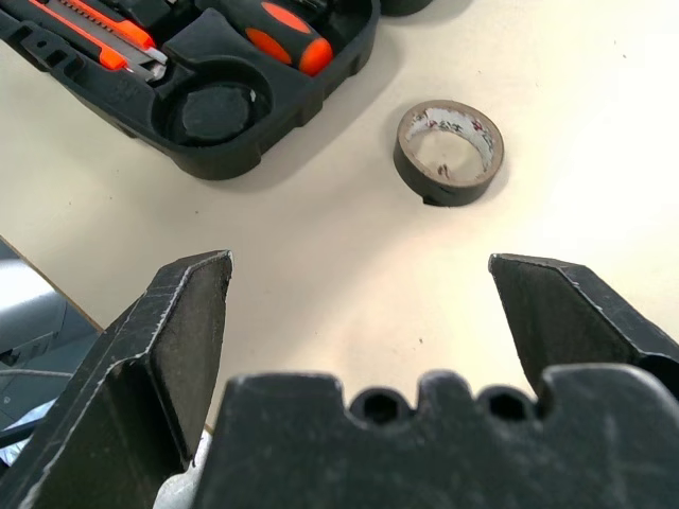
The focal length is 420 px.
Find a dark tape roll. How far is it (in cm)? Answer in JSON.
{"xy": [437, 186], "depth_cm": 19.8}
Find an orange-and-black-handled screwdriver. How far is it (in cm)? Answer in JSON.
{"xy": [277, 31], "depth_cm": 21.6}
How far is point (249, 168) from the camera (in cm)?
21.0
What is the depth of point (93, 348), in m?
0.06
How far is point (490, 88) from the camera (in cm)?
23.1
